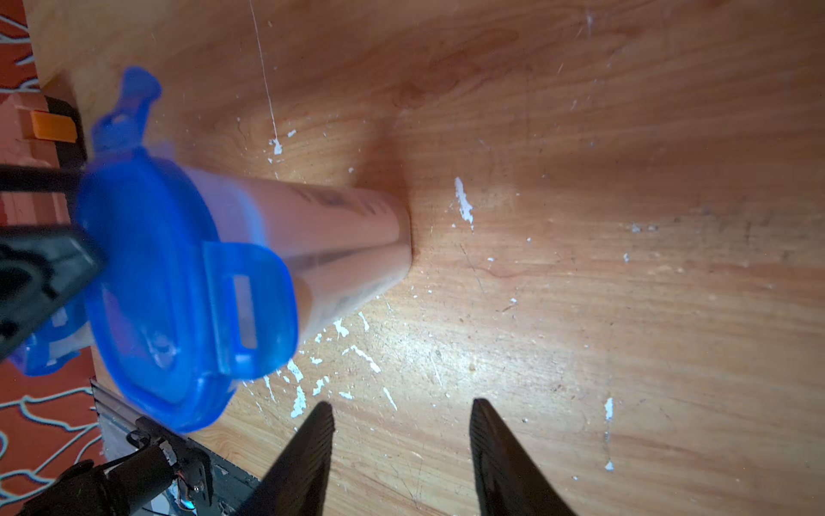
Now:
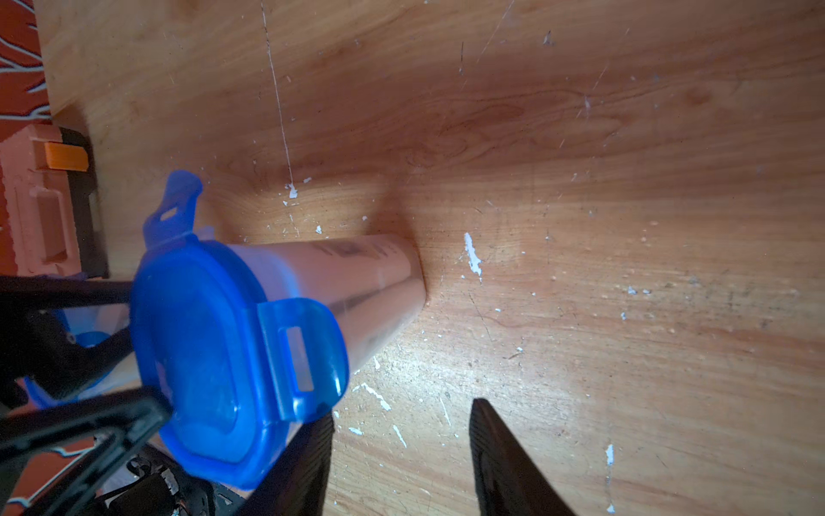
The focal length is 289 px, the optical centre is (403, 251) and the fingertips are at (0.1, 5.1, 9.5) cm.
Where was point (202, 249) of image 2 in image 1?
[151, 166]
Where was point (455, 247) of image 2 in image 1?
[445, 194]
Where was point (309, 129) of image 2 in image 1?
[292, 77]
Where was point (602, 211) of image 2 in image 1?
[605, 141]
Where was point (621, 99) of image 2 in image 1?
[627, 9]
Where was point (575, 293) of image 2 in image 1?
[574, 236]
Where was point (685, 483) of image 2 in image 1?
[690, 436]
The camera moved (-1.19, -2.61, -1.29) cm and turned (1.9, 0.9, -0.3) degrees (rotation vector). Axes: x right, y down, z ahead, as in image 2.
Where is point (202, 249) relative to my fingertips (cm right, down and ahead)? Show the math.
In image 1: (151, 166)
Lens distortion: small
With the camera's turn undone = (151, 166) rotated by (-1.9, -0.9, 0.3) degrees = (146, 174)
Shift in y = 174 - 249 = -75 px
Pixels from centre = 174 - 251 = -77 px
Depth = (focal length × move down - pixels from centre × move ahead) / shift = (289 × (-2.61) - (-77) × (-1.29)) / (-75) = (-754.29 - 99.33) / (-75) = -853.62 / (-75) = 11.4 cm
Right of the camera = (x - centre x) × depth / focal length = (202 - 403) × 11.4 / 289 = -7.9 cm
Down from the camera = (y - centre y) × depth / focal length = (249 - 251) × 11.4 / 289 = -0.1 cm
From the fingertips = (right, down, depth) - fingertips = (-7.9, -0.1, 11.4) - (0.1, 5.1, 9.5) = (-8.0, -5.2, 1.9) cm
Between the fingers? no
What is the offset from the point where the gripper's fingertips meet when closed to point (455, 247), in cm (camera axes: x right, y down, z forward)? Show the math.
In image 1: (445, 194)
Lens distortion: small, but non-square pixels can throw off triangulation
Estimated depth ≈ 20.6 cm
Right of the camera = (x - centre x) × depth / focal length = (455 - 403) × 20.6 / 289 = 3.7 cm
Down from the camera = (y - centre y) × depth / focal length = (247 - 251) × 20.6 / 289 = -0.3 cm
From the fingertips = (right, down, depth) - fingertips = (3.7, -0.3, 20.6) - (0.1, 5.1, 9.5) = (3.6, -5.4, 11.1) cm
Between the fingers? no
